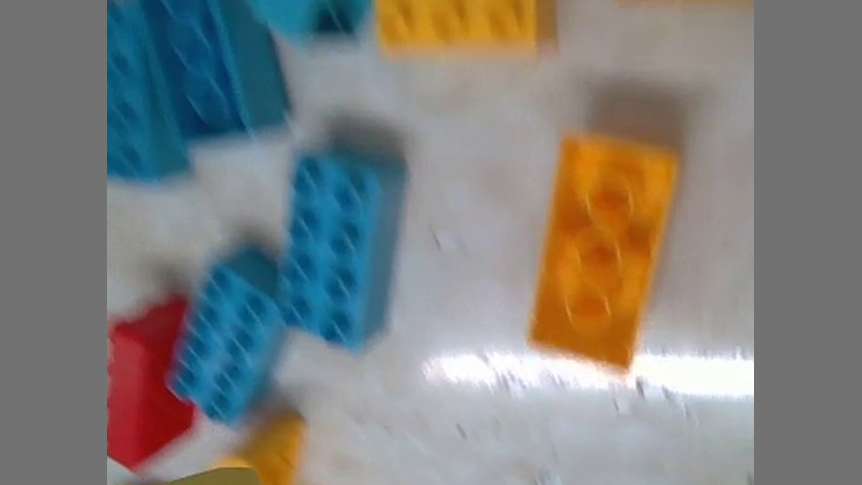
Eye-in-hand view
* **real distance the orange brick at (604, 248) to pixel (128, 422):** 201 mm
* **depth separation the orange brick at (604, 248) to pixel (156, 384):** 90 mm
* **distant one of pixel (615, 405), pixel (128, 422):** pixel (128, 422)
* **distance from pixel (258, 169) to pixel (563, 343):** 128 mm
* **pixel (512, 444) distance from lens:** 243 mm
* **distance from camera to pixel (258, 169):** 257 mm
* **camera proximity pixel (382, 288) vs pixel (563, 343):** pixel (563, 343)
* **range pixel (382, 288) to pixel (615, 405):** 87 mm
